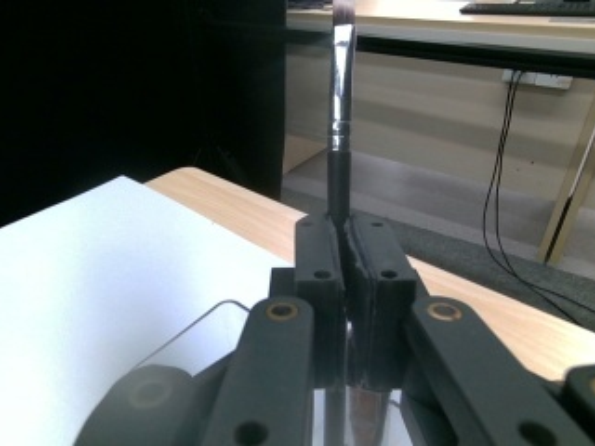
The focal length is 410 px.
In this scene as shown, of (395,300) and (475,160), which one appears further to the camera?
(475,160)

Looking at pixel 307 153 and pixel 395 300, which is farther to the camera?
pixel 307 153

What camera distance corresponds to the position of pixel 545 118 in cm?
113.0

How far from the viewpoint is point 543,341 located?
329mm

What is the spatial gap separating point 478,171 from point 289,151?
90.5 cm

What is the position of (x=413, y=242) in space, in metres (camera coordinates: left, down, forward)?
(-0.449, 0.076, 1.557)

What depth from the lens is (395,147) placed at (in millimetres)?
1470

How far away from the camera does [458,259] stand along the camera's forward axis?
145.7 cm

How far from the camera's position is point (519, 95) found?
114.1 centimetres

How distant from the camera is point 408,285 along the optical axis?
7.4cm

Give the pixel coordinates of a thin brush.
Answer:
(341,95)

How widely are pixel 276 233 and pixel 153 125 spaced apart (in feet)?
2.020

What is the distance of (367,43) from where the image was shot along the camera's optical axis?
37.40 inches

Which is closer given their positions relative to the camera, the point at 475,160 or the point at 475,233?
the point at 475,160

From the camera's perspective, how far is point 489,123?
1222 mm

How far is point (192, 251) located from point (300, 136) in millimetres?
1403

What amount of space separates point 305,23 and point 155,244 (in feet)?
3.138

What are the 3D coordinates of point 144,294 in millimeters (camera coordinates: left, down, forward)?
(134, 63, 354)
